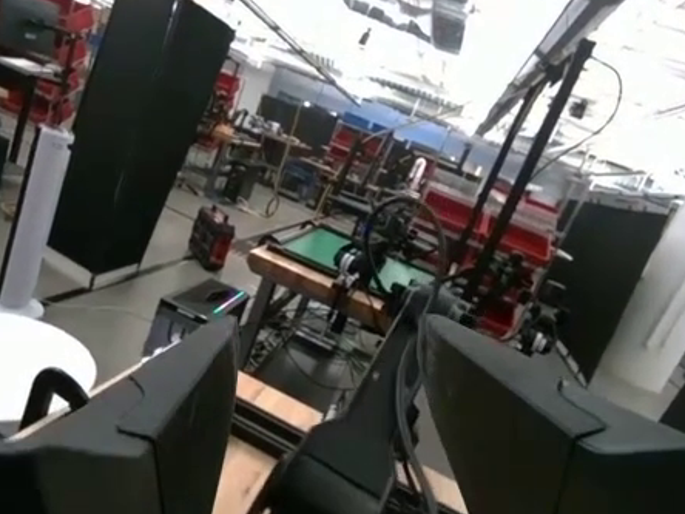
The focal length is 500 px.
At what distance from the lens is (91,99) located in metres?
2.938

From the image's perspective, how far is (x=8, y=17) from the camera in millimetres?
3493

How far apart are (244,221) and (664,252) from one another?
4.016 metres

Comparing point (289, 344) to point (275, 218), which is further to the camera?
point (275, 218)

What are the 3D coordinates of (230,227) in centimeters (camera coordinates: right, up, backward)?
(-92.8, 24.1, -404.2)

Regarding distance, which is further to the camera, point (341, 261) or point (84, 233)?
point (84, 233)

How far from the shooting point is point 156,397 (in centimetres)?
6.5

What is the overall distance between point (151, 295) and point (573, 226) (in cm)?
423.0

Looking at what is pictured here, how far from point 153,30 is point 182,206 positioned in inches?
110.58

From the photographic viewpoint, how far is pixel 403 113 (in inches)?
223.36

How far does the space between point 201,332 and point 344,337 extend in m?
2.999

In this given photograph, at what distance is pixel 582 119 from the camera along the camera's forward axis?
5.378m

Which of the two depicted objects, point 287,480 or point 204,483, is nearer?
point 204,483

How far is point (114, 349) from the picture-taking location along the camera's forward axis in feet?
8.066

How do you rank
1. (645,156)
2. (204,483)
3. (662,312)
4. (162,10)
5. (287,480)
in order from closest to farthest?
(204,483)
(287,480)
(162,10)
(662,312)
(645,156)

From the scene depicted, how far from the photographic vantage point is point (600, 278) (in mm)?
4924

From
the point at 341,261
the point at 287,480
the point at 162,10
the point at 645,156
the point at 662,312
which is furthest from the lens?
the point at 645,156

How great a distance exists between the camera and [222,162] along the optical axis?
578.6cm

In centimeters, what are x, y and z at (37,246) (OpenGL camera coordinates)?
(-147.7, 5.2, -226.9)

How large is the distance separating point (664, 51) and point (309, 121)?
11.245ft

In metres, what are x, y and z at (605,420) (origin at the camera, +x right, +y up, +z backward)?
(0.033, -0.021, -0.067)

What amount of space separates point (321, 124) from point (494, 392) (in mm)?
5899

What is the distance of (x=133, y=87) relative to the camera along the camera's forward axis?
2863 mm
